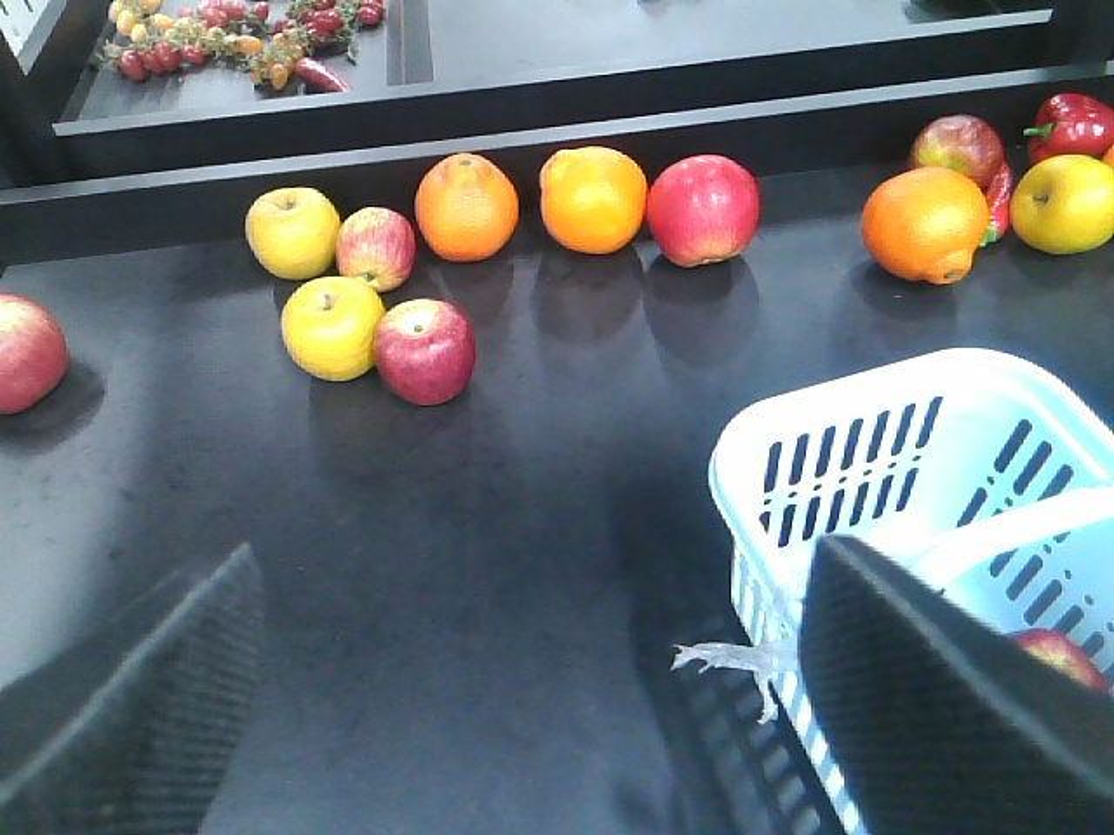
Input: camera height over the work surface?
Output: The lens's height over the work surface is 505mm.
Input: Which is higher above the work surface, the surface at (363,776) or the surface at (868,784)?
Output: Of the surface at (363,776) and the surface at (868,784), the surface at (868,784) is higher.
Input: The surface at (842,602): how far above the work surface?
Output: The surface at (842,602) is 404mm above the work surface.
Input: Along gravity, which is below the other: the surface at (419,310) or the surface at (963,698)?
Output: The one that's lower is the surface at (419,310).
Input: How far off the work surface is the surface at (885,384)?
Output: The surface at (885,384) is 145mm above the work surface.
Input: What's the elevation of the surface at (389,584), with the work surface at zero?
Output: Relative to the work surface, the height of the surface at (389,584) is 0mm.
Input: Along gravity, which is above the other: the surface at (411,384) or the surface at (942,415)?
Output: Of the surface at (411,384) and the surface at (942,415), the surface at (942,415) is higher.
